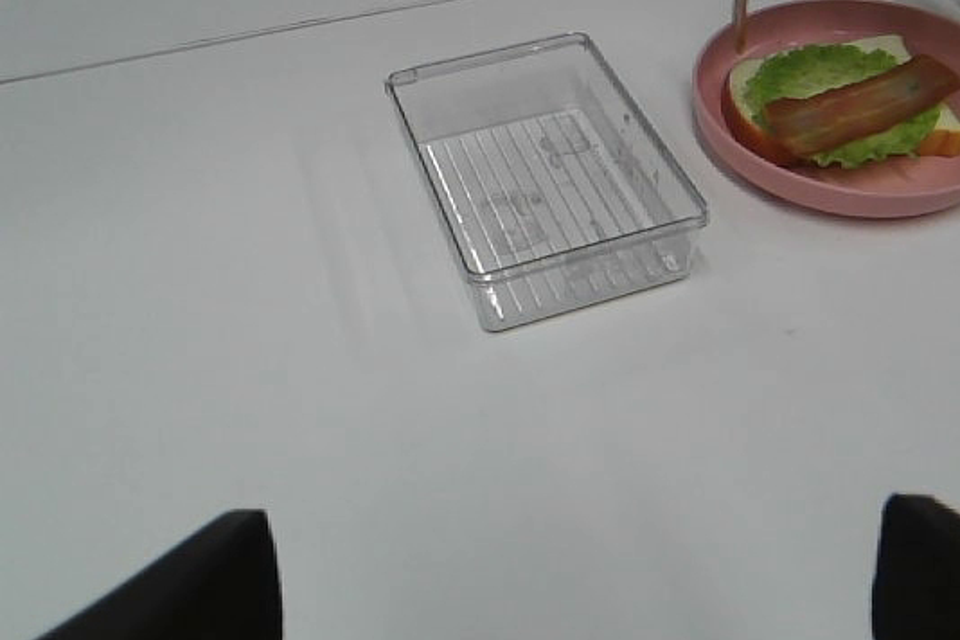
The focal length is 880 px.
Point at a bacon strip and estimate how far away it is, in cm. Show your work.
Pixel: (817, 123)
Opposite edges: (773, 134), (957, 76)
Size in pixels = √((957 − 773)² + (134 − 76)²) = 193 px
Physical size ≈ 12.3 cm
Depth = focal length × physical size / size in pixels = 880 × 12.3 / 193 = 56.1 cm
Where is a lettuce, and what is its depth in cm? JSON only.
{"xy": [813, 69], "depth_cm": 57.8}
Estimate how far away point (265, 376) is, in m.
0.452
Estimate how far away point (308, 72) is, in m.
0.629
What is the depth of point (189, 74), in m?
0.629
